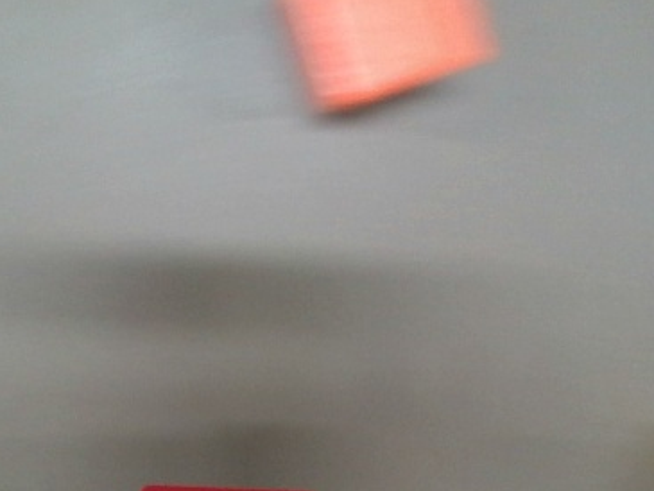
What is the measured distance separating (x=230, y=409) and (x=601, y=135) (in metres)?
0.195

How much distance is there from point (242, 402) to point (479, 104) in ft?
0.523

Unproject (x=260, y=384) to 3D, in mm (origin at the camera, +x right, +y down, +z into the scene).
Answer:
(-29, 61, 298)

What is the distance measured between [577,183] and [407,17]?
113 mm

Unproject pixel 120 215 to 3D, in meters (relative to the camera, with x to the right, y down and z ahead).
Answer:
(-0.085, -0.012, 0.281)

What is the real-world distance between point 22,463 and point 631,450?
0.279 m

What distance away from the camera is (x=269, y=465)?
0.304 meters

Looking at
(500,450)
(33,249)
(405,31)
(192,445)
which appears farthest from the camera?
(500,450)

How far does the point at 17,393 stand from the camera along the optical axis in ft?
0.928

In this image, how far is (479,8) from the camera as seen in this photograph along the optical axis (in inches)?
11.49

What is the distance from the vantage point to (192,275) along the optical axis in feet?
0.945

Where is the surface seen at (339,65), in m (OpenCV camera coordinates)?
(0.004, -0.060, 0.242)

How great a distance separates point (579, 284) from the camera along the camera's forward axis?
12.36 inches

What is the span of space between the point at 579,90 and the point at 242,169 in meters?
0.142

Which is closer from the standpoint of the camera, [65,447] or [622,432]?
[65,447]

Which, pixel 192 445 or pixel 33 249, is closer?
pixel 33 249

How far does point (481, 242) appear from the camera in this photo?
12.00 inches

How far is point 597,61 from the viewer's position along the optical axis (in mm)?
302

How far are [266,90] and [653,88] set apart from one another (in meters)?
0.161

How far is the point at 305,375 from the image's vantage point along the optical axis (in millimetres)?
301

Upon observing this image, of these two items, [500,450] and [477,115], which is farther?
[500,450]

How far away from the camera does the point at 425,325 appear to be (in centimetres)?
30.6

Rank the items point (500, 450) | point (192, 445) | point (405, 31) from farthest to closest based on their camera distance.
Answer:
point (500, 450)
point (192, 445)
point (405, 31)
